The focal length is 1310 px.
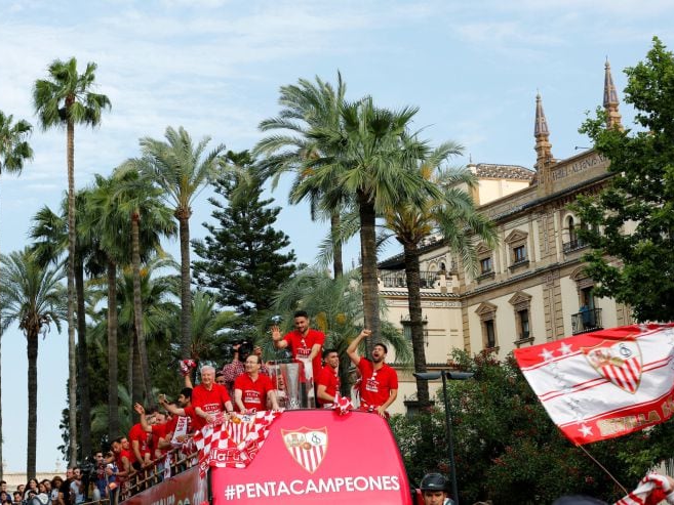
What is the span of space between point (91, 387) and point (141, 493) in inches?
2528

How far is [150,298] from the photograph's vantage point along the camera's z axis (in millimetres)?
63593

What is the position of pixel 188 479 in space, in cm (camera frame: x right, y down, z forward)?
(-155, 237, 1357)

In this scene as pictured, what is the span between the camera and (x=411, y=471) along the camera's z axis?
36.8 meters

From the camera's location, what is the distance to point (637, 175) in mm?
28977

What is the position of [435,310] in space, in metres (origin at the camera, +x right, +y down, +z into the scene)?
(4.99, 2.96, 66.14)

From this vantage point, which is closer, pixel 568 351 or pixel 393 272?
pixel 568 351

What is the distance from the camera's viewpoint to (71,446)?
157 ft

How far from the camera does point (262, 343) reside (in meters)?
49.0

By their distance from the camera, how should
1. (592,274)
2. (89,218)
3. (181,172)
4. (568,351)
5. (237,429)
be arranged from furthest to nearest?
(89,218), (181,172), (592,274), (237,429), (568,351)

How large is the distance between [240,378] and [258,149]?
23.9 meters

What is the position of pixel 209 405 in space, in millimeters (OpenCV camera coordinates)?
(-1427, 1715, 14643)

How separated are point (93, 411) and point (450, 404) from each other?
39172 mm

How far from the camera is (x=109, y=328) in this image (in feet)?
173

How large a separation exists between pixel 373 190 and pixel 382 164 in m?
0.72

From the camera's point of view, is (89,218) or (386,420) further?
(89,218)

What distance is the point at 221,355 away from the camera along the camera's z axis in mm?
67479

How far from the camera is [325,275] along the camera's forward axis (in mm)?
45249

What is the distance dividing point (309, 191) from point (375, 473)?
22569mm

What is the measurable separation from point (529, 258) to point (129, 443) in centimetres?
4486

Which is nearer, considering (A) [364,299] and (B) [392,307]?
(A) [364,299]

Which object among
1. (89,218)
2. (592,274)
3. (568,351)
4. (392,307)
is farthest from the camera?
(392,307)

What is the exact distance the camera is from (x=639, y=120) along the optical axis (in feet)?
95.3
